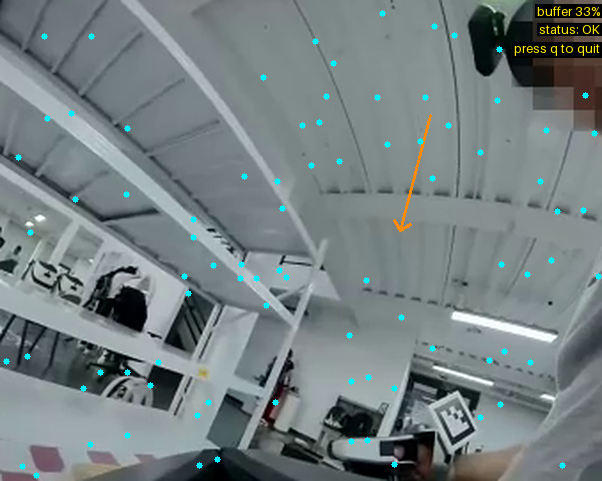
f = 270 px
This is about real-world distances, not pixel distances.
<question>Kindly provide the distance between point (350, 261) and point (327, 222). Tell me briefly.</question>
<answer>About 2.9 feet.</answer>
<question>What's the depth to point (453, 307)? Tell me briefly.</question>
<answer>11.9 feet, roughly.</answer>
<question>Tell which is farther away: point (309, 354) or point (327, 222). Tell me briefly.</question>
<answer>point (309, 354)</answer>
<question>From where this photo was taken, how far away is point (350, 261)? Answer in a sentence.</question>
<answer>I'd estimate 12.1 feet.</answer>
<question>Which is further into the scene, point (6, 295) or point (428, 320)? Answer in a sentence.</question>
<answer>Point (428, 320) is deeper.</answer>
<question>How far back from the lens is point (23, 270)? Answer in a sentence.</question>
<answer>It's 11.2 feet away.</answer>
